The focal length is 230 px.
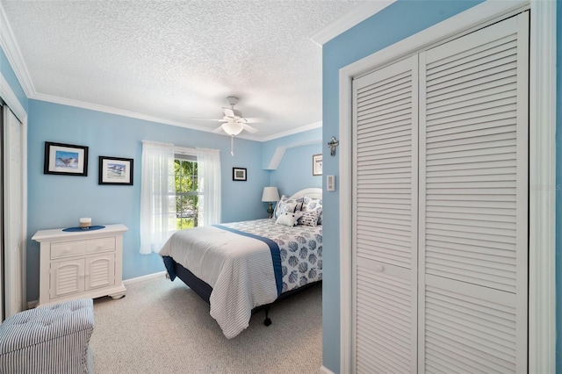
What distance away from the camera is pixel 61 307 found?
168 centimetres

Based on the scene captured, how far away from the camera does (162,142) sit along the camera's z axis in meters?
3.62

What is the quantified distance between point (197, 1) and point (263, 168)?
12.2 feet

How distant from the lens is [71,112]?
9.66 ft

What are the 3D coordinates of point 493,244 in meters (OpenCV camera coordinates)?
(0.91, 0.25, 0.99)

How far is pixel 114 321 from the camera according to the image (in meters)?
2.38

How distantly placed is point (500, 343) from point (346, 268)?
738 mm

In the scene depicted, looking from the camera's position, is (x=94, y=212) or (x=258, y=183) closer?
(x=94, y=212)

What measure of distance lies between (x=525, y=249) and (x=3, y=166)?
3.62m

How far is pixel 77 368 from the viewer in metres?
1.46

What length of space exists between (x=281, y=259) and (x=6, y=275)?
2462mm

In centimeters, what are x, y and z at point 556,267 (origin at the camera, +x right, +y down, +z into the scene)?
(102, 30, 85)

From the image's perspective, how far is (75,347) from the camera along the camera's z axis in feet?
4.76

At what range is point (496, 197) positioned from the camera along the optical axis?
0.98m

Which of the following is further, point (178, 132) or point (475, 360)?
point (178, 132)

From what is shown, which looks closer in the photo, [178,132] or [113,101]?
[113,101]

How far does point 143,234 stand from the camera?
11.1 ft

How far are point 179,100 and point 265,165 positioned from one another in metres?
2.35

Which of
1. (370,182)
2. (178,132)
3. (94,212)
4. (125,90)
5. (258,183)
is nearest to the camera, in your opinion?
(370,182)

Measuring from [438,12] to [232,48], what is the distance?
4.40 feet

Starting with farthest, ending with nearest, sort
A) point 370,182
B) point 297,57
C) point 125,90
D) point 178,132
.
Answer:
point 178,132, point 125,90, point 297,57, point 370,182

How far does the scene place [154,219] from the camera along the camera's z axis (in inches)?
138

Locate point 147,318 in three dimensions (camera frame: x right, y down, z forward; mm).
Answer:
(-1414, 1395, 2443)
